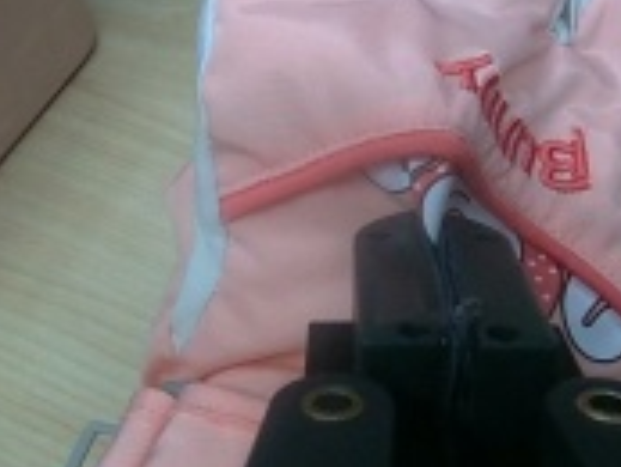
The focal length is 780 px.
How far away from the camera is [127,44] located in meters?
0.393

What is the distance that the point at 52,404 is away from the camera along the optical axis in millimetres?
289

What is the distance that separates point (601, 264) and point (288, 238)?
0.154ft

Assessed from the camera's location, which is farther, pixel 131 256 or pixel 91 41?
pixel 91 41

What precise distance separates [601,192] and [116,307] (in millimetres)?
229

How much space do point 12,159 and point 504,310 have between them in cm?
32.2

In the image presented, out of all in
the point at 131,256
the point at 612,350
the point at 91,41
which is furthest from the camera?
the point at 91,41

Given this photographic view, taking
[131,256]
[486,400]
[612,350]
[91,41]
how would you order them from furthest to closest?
1. [91,41]
2. [131,256]
3. [612,350]
4. [486,400]

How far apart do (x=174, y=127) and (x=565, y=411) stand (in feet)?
0.998

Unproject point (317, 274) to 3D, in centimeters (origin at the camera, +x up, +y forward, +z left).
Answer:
(-0.6, 11.6, -0.1)

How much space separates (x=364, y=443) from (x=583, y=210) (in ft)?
0.211

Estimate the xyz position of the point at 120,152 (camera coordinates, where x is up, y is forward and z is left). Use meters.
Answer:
(0.036, 0.354, 0.085)

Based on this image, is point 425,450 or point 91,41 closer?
point 425,450

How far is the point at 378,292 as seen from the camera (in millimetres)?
89

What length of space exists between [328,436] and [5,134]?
324mm

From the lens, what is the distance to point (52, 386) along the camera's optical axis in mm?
294

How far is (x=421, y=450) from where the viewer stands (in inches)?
3.23

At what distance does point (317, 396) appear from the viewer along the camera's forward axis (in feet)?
0.246

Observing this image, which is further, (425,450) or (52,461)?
(52,461)

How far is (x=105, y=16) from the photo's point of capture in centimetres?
40.9

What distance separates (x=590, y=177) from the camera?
11.8 cm

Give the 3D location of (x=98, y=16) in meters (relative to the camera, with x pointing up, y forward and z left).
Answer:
(0.112, 0.410, 0.109)

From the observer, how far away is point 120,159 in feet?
1.152
